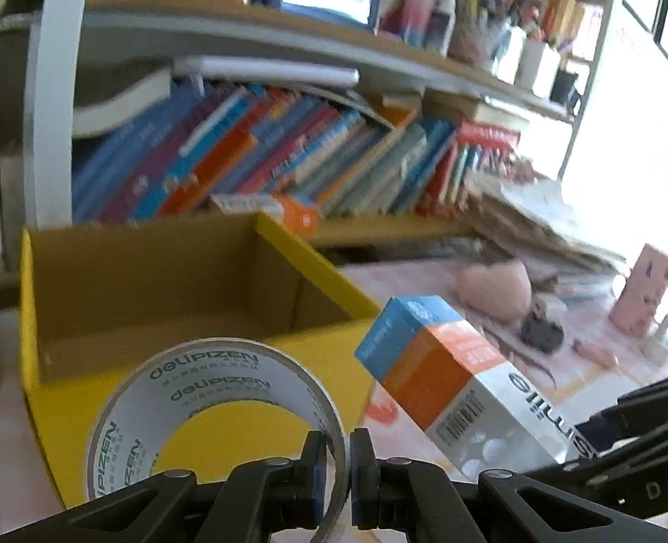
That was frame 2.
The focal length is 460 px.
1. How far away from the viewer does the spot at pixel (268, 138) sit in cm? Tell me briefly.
Roughly 60.6 cm.
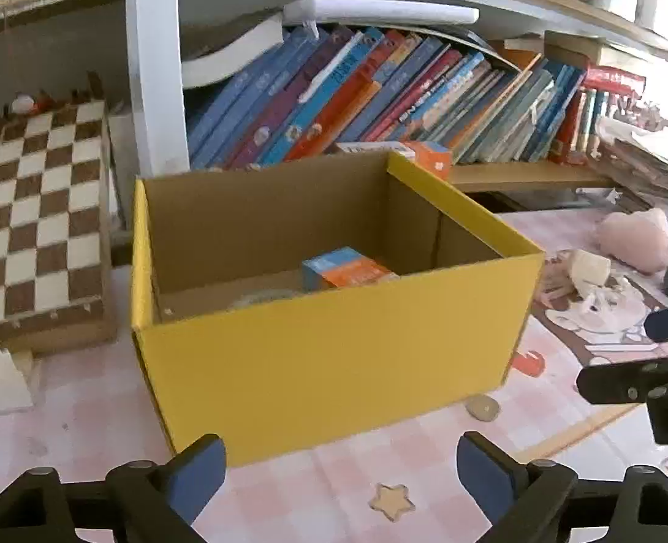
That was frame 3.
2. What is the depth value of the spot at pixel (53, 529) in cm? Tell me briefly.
Close to 5.9 cm.
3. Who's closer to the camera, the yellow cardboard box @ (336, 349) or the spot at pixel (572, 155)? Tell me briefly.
The yellow cardboard box @ (336, 349) sits closer.
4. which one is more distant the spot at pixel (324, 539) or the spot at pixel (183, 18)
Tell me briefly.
The spot at pixel (183, 18), I'd say.
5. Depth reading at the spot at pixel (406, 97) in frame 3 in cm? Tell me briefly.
I'd estimate 57.7 cm.
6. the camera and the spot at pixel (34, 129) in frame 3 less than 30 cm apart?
no
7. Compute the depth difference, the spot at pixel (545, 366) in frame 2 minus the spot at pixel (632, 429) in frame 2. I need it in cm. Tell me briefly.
Around 34.4 cm, I think.
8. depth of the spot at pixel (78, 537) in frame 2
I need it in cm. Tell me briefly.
5.8 cm.
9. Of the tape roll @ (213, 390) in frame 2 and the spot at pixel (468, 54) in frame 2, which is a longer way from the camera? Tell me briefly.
The more distant is the spot at pixel (468, 54) in frame 2.
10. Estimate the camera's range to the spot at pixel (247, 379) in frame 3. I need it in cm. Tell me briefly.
The spot at pixel (247, 379) in frame 3 sits about 22.6 cm away.
